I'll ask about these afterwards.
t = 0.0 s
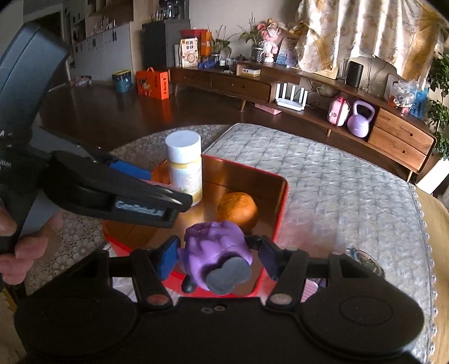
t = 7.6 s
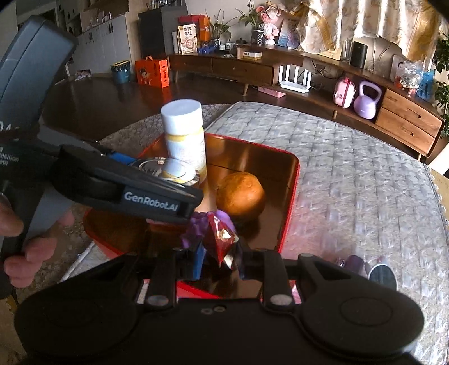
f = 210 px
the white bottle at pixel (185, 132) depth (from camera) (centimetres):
20
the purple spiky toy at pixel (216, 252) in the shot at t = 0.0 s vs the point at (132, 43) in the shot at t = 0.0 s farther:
point at (132, 43) in the shot at t = 0.0 s
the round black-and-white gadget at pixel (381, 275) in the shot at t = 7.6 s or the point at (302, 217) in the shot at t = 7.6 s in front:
round black-and-white gadget at pixel (381, 275) in the shot at t = 7.6 s
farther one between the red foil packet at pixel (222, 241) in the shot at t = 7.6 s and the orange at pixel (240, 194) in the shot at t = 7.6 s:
orange
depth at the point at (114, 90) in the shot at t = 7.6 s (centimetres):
208
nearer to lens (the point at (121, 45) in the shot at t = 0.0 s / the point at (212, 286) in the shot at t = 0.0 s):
point at (212, 286) in the shot at t = 0.0 s
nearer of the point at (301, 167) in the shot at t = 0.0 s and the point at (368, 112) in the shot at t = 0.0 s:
point at (301, 167) in the shot at t = 0.0 s
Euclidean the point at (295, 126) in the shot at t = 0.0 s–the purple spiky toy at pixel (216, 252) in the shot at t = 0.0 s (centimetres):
174
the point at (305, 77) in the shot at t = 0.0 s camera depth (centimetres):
129
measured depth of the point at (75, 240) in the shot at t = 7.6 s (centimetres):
22
